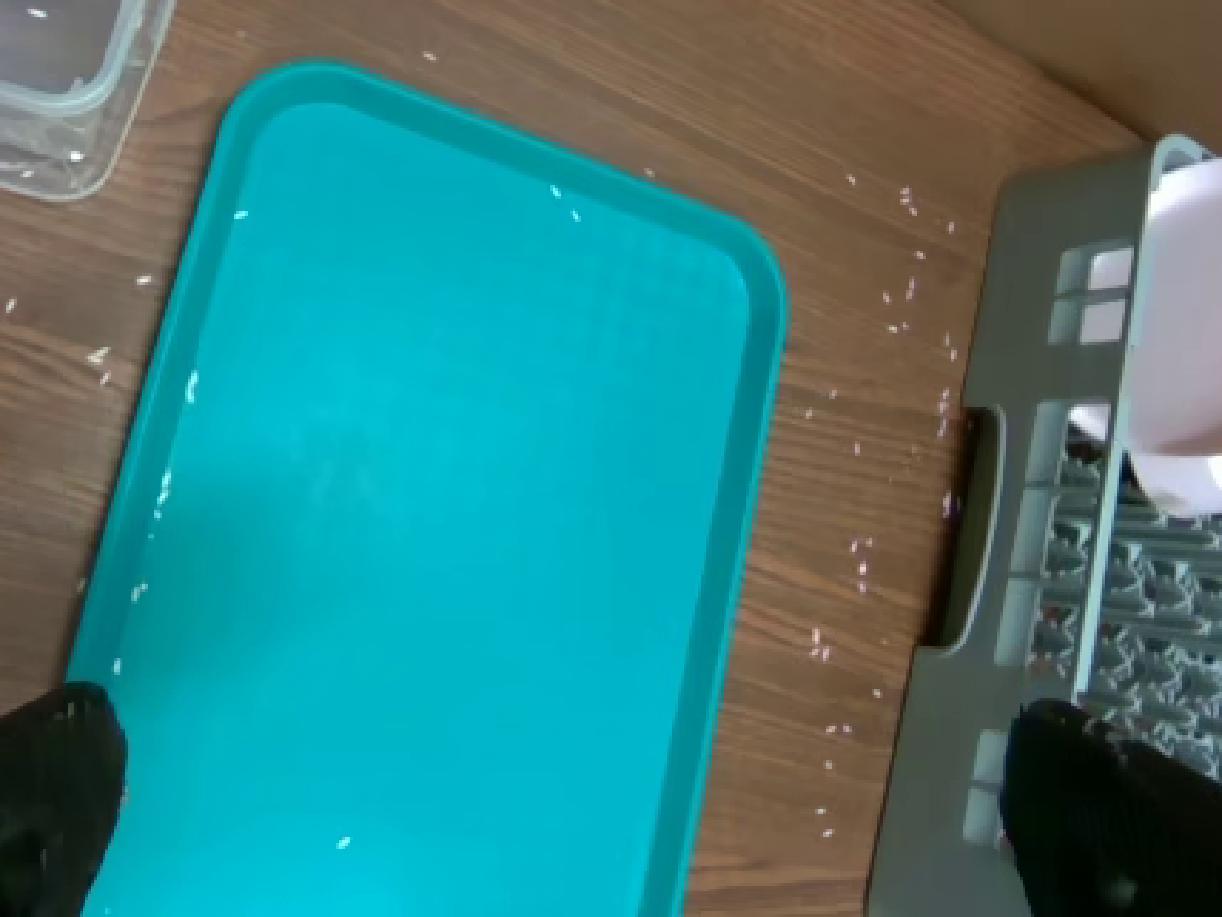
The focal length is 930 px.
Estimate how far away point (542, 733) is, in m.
0.454
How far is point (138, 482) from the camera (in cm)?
37.8
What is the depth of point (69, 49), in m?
0.377
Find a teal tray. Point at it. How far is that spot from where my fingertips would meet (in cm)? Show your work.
Where the fingertips would meet: pixel (558, 733), depth ~ 9.5 cm
Teal tray: pixel (414, 588), depth ~ 43.0 cm
Ahead = object depth - fingertip depth = 43.0 - 9.5 = 33.5 cm
Right of the fingertips ~ -7.0 cm
Down from the fingertips ~ 5.1 cm
Total distance = sqrt(ahead**2 + right**2 + down**2) = sqrt(33.5**2 + (-7.0)**2 + 5.1**2) = 34.6 cm
